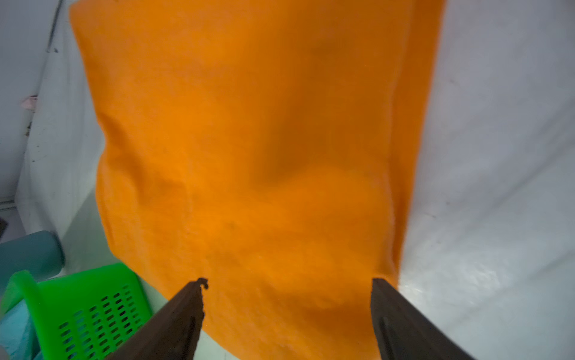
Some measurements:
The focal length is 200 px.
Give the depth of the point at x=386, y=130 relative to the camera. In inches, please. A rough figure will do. approx. 4 inches
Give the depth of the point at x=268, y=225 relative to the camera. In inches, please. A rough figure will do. approx. 5 inches
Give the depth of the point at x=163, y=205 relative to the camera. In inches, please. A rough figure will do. approx. 7 inches
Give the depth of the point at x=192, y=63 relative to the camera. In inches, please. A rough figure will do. approx. 5 inches
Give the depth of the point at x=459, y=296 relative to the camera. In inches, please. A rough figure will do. approx. 4 inches
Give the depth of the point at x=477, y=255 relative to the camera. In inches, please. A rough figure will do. approx. 4 inches
